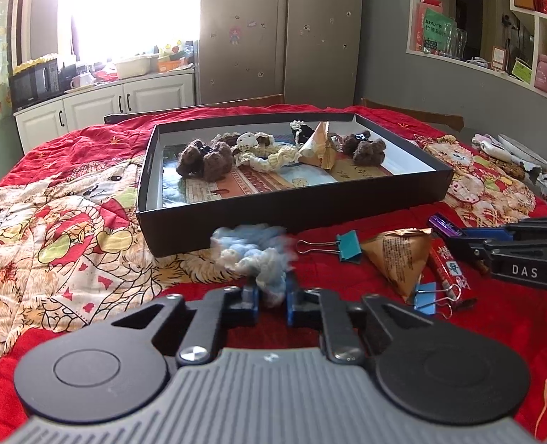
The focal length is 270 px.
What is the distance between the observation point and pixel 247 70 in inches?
46.98

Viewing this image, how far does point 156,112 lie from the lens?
0.573 metres

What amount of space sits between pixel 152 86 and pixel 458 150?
5.354 ft

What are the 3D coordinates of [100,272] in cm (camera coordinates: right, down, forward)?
(-12.8, 3.9, 16.3)

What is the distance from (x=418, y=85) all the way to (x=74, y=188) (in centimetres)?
141.0

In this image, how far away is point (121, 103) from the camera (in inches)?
53.30

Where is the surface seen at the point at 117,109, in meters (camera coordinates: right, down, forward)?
(-1.004, -0.711, 1.362)

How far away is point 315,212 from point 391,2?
5.125 feet

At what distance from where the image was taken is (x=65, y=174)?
11.18 inches

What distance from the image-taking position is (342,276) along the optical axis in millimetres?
180

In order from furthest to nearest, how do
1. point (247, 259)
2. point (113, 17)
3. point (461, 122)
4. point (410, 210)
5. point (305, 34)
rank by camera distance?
point (113, 17) > point (305, 34) > point (461, 122) > point (410, 210) > point (247, 259)

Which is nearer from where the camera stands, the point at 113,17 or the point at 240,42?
the point at 240,42

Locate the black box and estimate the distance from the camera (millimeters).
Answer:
[293, 209], 201 millimeters

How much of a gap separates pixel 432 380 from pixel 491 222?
302 millimetres

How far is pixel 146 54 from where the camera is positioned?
1.375m

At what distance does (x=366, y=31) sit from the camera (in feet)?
4.030

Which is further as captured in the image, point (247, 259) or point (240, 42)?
point (240, 42)

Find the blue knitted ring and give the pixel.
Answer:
(254,253)

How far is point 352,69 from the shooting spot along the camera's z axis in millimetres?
1339
